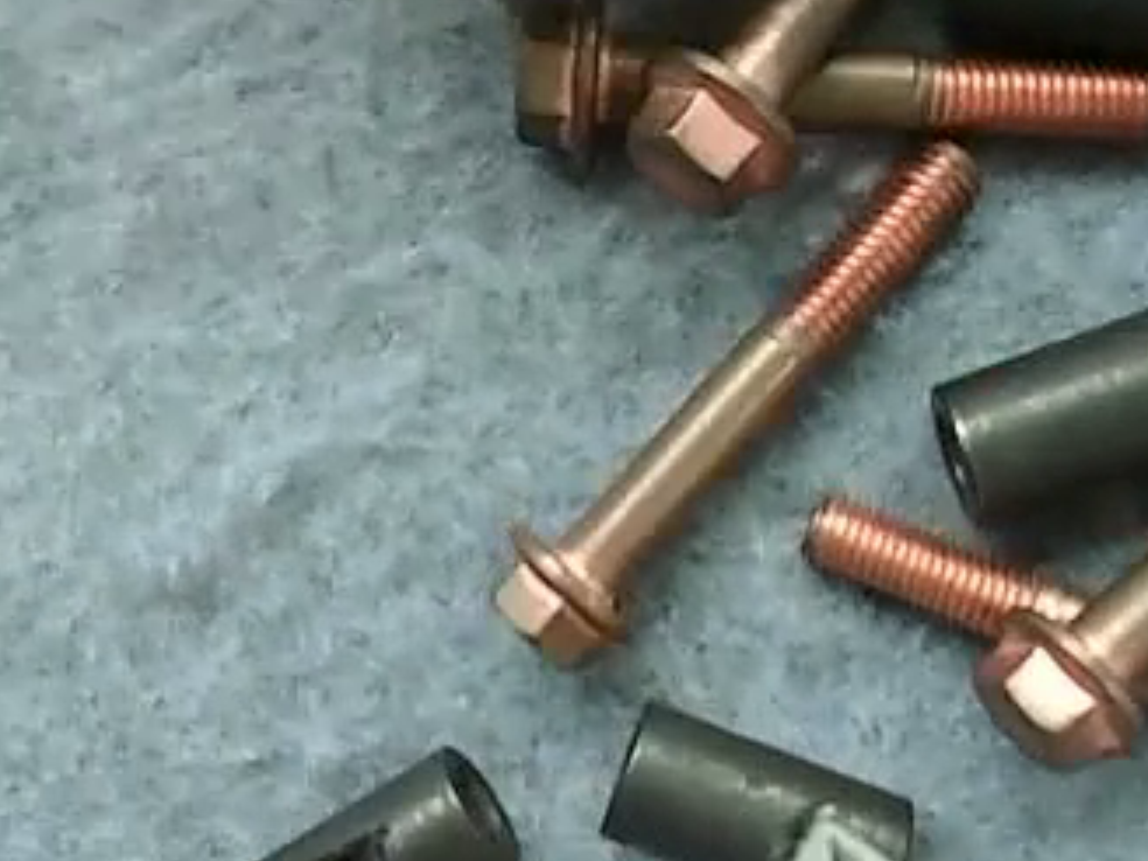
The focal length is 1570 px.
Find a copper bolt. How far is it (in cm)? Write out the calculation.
Pixel: (565, 603)
Edge pixels: (525, 634), (912, 159)
Span in pixels = √((912 - 525)² + (634 - 159)²) = 613 px
True span ≈ 7.1 cm
Distance from the camera = focal length × true span / span in pixels = 1570 × 7.1 / 613 = 18.2 cm
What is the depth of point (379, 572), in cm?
20.4
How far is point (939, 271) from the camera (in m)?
0.19
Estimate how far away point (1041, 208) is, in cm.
18.6
